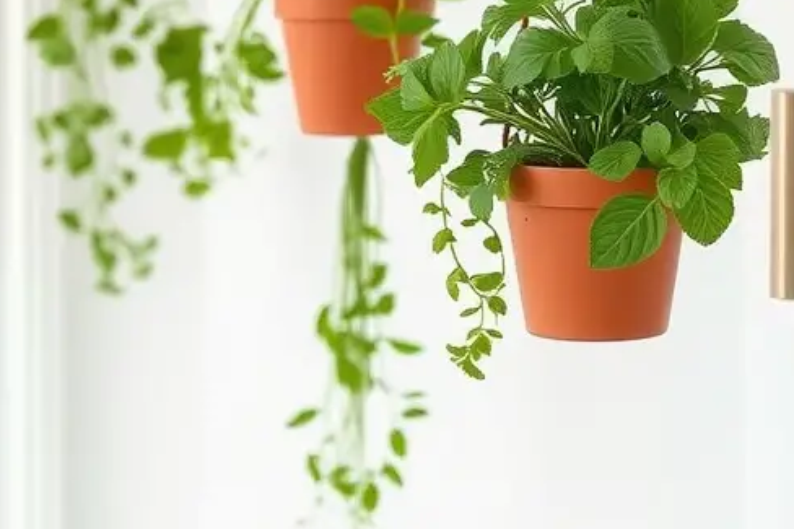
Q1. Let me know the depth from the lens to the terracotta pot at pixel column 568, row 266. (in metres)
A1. ~2.02 m

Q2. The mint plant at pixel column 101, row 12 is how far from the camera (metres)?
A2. ~2.92 m

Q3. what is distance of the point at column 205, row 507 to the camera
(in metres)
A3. ~2.95 m

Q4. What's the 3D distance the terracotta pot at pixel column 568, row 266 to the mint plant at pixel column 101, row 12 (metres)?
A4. ~0.99 m

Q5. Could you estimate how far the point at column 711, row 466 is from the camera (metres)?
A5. ~2.25 m

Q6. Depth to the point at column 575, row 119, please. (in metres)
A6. ~2.02 m

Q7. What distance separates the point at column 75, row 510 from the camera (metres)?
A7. ~2.92 m

